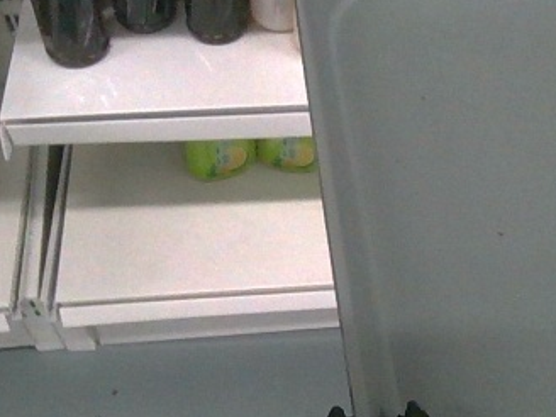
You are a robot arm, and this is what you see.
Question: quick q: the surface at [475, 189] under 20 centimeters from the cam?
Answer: yes

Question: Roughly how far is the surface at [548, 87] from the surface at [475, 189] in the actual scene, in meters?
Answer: 0.036 meters

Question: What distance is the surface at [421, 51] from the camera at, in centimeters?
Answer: 15.4 centimeters

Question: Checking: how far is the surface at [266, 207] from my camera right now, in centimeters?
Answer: 92.8 centimeters

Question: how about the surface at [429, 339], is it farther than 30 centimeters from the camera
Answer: no

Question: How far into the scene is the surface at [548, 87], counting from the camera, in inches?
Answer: 5.9 inches

